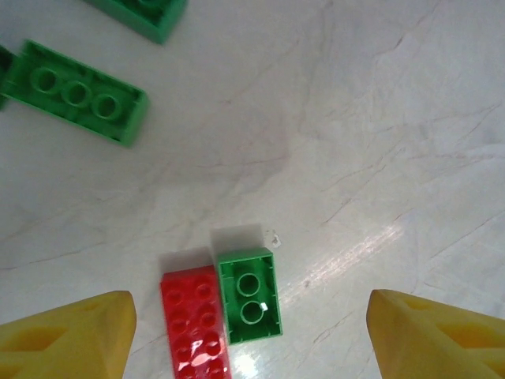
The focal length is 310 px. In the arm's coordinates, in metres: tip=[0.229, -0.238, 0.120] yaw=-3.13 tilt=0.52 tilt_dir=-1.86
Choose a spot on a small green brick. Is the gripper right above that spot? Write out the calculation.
Small green brick: pixel (249, 294)
Going straight down, the gripper lands at: (225, 260)
Offset right in the picture ≈ 0.013 m
Offset up in the picture ≈ -0.019 m
Picture right, in the arm's axes = (cos(yaw), sin(yaw)) = (cos(-3.13), sin(-3.13)) = (-1.000, -0.012)
Picture up, in the arm's axes = (-sin(yaw), cos(yaw)) = (0.012, -1.000)
Move = offset right × picture right + offset up × picture up = 0.013 × (-1.000, -0.012) + (-0.019) × (0.012, -1.000) = (-0.013, 0.019) m
New position = tip + move = (0.229, -0.238) + (-0.013, 0.019) = (0.216, -0.219) m
Length of the move = √((-0.013)² + 0.019²) = 0.023 m
Lined up (within 0.02 m)? 0.023 ≥ 0.02, so no
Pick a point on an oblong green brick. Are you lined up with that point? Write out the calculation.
Oblong green brick: pixel (77, 92)
Going straight down, the gripper lands at: (225, 260)
Offset right in the picture ≈ -0.078 m
Offset up in the picture ≈ 0.091 m
Picture right, in the arm's axes = (cos(yaw), sin(yaw)) = (cos(-3.13), sin(-3.13)) = (-1.000, -0.012)
Picture up, in the arm's axes = (-sin(yaw), cos(yaw)) = (0.012, -1.000)
Move = offset right × picture right + offset up × picture up = -0.078 × (-1.000, -0.012) + 0.091 × (0.012, -1.000) = (0.079, -0.090) m
New position = tip + move = (0.229, -0.238) + (0.079, -0.090) = (0.308, -0.328) m
Length of the move = √(0.079² + (-0.090)²) = 0.120 m
Lined up (within 0.02 m)? 0.120 ≥ 0.02, so no
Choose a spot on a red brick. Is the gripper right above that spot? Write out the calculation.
Red brick: pixel (195, 324)
Going straight down, the gripper lands at: (225, 260)
Offset right in the picture ≈ -0.016 m
Offset up in the picture ≈ -0.035 m
Picture right, in the arm's axes = (cos(yaw), sin(yaw)) = (cos(-3.13), sin(-3.13)) = (-1.000, -0.012)
Picture up, in the arm's axes = (-sin(yaw), cos(yaw)) = (0.012, -1.000)
Move = offset right × picture right + offset up × picture up = -0.016 × (-1.000, -0.012) + (-0.035) × (0.012, -1.000) = (0.016, 0.035) m
New position = tip + move = (0.229, -0.238) + (0.016, 0.035) = (0.245, -0.203) m
Length of the move = √(0.016² + 0.035²) = 0.038 m
Lined up (within 0.02 m)? 0.038 ≥ 0.02, so no
